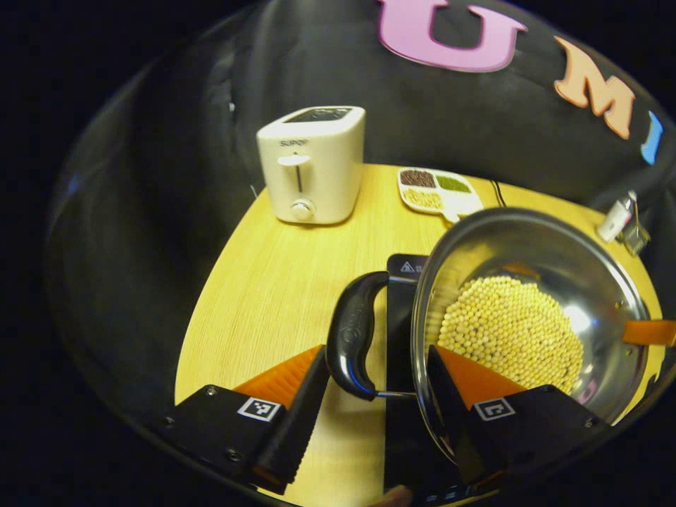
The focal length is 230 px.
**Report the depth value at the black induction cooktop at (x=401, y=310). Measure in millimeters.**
183 mm.

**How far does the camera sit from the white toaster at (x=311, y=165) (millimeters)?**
236 mm.

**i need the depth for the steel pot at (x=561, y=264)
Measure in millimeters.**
150 mm.

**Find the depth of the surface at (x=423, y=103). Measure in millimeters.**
331 mm.

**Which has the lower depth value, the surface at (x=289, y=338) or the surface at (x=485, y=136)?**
The surface at (x=289, y=338).

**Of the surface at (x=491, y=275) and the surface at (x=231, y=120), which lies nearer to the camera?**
The surface at (x=491, y=275).

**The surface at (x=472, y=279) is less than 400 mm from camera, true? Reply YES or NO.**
YES.

